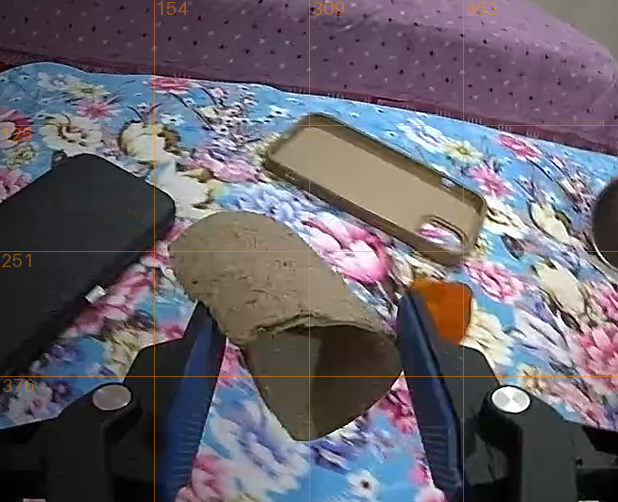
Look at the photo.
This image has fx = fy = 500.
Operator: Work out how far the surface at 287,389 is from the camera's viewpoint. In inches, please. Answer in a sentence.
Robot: The surface at 287,389 has a depth from the camera of 4.7 inches.
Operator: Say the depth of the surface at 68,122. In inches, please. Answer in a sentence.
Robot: The estimated depth of the surface at 68,122 from the camera is 12.3 inches.
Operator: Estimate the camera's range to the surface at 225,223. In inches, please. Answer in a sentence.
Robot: Relative to the camera, the surface at 225,223 sits at a depth of 5.5 inches.
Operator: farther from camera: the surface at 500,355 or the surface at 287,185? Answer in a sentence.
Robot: Measured from the camera, the farther of the surface at 500,355 and the surface at 287,185 is the surface at 287,185.
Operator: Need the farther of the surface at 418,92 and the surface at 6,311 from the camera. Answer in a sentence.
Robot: Ranking the surface at 418,92 and the surface at 6,311 by depth, the farther comes out as the surface at 418,92.
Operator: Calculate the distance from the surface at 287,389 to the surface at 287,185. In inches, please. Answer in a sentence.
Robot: The vector from the surface at 287,389 to the surface at 287,185 has a length of 8.6 inches.
